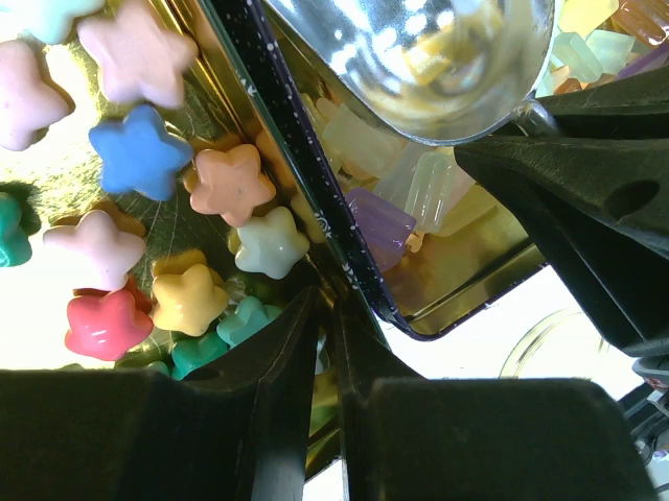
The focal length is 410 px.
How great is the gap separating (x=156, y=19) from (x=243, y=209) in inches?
1.93

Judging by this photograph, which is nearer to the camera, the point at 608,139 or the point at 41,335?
the point at 608,139

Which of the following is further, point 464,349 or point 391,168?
point 464,349

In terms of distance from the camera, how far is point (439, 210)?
146 millimetres

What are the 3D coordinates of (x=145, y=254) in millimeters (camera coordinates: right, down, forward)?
(-56, 0, 120)

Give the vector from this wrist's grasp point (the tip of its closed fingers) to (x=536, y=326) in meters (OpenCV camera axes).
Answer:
(0.124, 0.023, 0.091)

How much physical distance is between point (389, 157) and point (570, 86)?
8.3cm

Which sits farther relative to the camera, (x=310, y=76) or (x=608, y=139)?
(x=310, y=76)

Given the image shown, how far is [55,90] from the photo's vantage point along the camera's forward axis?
94mm

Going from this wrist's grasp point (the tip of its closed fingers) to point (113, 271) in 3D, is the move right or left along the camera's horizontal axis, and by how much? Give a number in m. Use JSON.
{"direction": "left", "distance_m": 0.055}

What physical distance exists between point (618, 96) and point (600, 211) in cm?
3.3

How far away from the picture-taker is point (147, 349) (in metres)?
0.13

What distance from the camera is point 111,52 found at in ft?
0.29

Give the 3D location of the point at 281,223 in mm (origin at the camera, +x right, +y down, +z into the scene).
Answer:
(-17, -10, 124)

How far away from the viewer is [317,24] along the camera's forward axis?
0.09m

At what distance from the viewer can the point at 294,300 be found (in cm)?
13.4

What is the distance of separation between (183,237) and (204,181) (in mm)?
22

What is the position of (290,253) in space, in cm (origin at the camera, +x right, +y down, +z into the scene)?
(-1.5, -0.1, 12.7)

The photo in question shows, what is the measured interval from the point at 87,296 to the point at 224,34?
0.09 m

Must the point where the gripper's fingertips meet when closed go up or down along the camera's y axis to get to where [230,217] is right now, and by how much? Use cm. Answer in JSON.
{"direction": "up", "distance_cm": 2.9}

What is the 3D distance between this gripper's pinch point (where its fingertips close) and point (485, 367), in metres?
0.14

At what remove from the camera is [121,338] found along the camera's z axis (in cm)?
11.9

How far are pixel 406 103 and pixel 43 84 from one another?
8.4 cm

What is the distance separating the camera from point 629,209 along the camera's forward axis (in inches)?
2.77

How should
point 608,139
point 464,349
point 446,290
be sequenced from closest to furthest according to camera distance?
point 608,139 < point 446,290 < point 464,349

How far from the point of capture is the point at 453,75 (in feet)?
0.34

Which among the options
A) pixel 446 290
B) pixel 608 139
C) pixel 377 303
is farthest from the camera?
pixel 446 290
